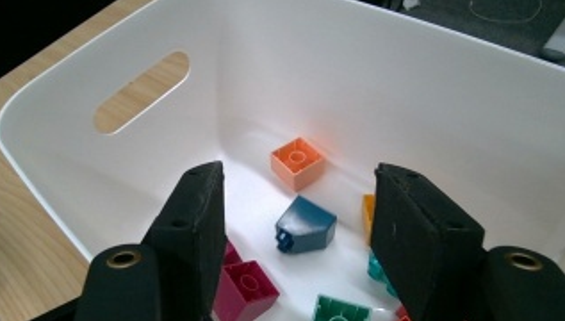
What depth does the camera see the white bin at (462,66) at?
Relative to the camera, the white bin at (462,66) sits at a depth of 0.196 metres.

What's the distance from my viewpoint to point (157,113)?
Measured from the camera, point (157,113) is 0.285 metres away.

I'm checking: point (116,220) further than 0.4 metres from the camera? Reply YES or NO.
NO

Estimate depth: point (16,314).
The camera is separated from point (16,314) by 0.284 metres.

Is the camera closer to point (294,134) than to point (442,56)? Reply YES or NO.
NO

